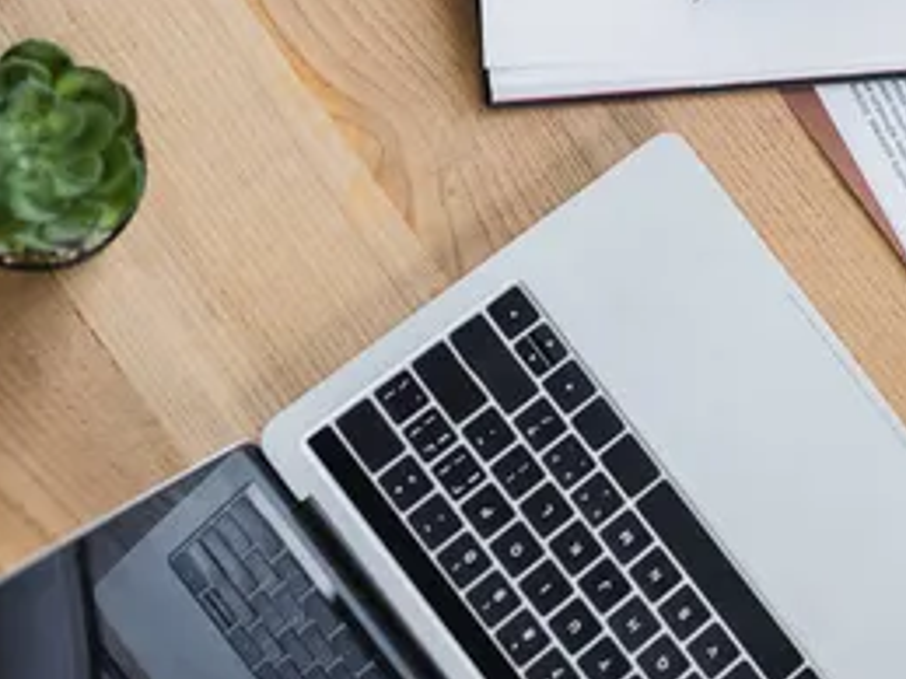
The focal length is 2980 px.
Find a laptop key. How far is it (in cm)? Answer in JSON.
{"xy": [718, 582], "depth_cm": 128.8}
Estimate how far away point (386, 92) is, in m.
1.314
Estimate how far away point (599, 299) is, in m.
1.303
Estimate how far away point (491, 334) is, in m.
1.284
